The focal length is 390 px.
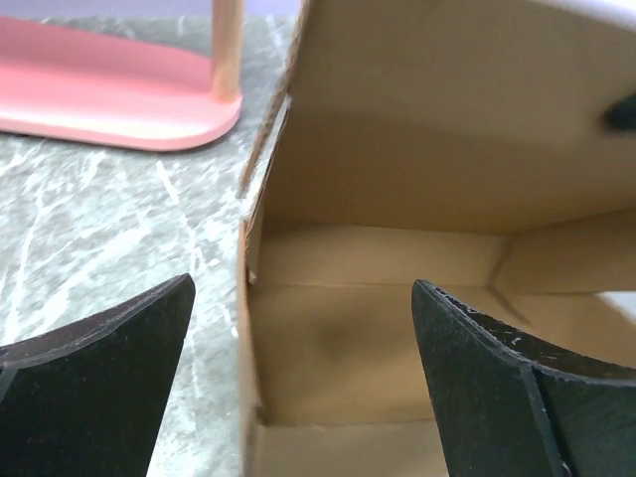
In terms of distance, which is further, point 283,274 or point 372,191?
point 283,274

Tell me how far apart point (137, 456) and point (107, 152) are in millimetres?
365

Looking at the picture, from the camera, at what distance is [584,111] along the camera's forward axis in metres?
0.154

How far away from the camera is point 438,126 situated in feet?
0.546

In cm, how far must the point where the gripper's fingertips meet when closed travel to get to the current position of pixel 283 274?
18.0

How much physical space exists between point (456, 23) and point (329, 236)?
213 millimetres

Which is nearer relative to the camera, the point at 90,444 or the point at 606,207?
the point at 90,444

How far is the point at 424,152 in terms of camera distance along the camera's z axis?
0.622 ft

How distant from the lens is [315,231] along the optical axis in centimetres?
31.3

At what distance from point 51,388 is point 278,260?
9.88 inches

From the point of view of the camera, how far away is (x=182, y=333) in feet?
0.455

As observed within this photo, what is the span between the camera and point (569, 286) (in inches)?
11.99

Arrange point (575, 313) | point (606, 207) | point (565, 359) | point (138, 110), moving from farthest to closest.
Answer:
1. point (138, 110)
2. point (575, 313)
3. point (606, 207)
4. point (565, 359)

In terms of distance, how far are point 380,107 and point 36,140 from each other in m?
0.384

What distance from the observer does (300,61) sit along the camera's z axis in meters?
0.129

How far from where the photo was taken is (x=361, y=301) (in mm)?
333

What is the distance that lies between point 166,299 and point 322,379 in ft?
0.589

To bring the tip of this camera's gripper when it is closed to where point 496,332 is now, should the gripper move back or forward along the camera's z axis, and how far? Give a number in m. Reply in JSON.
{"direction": "back", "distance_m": 0.057}

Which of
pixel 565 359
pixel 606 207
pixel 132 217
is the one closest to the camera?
pixel 565 359

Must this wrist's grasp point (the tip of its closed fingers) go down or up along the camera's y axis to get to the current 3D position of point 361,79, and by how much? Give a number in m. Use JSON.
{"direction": "up", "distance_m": 0.075}

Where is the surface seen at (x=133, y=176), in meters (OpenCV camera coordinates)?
(-0.181, -0.064, 0.383)

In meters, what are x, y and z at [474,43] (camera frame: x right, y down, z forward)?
(0.050, -0.063, 0.122)

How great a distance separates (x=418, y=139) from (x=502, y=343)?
0.115m

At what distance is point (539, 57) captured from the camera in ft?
0.417

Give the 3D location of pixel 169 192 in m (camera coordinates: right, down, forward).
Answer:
(-0.144, -0.048, 0.381)

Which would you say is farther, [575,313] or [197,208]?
[197,208]

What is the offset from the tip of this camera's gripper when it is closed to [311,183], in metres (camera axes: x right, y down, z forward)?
(0.003, -0.052, 0.079)
